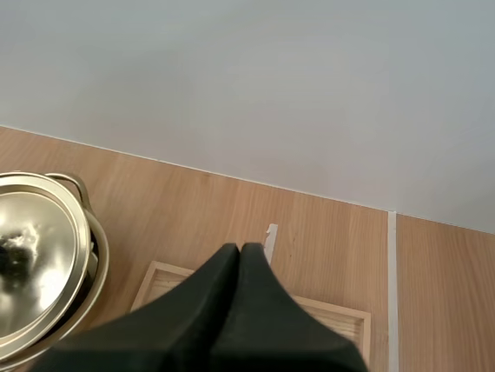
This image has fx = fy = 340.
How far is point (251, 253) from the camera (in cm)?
10.9
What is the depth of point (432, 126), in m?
0.345
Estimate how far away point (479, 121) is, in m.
0.328
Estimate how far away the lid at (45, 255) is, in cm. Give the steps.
Real size ≈ 14.7 cm
Edges: (45, 176), (45, 333)
Size in the image = 333 − 176 = 157 px
Distance from the camera = focal length × real size / size in the image = 340 × 14.7 / 157 = 31.8 cm
